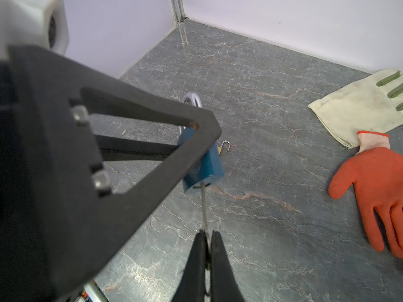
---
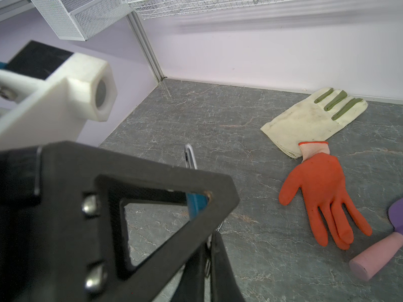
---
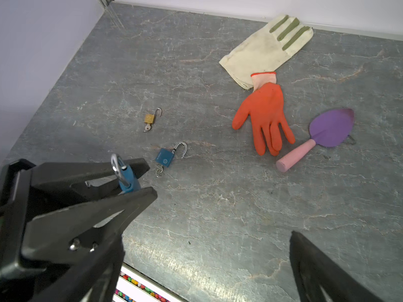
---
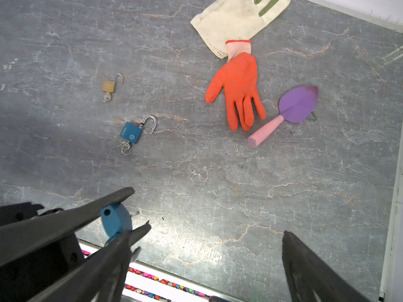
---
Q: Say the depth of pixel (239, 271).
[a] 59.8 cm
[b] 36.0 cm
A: b
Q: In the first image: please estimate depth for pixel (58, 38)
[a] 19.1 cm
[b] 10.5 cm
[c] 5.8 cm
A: b
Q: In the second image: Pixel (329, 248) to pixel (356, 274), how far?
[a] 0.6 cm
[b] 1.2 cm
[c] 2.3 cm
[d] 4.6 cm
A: d
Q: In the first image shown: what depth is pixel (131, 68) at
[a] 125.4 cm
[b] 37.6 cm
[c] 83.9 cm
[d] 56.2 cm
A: d
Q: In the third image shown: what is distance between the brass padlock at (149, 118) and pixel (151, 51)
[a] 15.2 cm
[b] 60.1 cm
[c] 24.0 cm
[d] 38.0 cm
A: c
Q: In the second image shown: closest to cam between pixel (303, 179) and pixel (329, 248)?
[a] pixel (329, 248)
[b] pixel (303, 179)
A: a
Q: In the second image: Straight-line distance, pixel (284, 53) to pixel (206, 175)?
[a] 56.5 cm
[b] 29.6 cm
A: a
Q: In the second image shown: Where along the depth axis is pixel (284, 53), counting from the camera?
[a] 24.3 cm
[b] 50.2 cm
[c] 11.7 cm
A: b
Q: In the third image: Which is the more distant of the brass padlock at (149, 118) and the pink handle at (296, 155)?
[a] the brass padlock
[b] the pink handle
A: a
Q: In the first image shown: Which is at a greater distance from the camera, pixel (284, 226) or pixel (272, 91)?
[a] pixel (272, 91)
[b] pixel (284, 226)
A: a
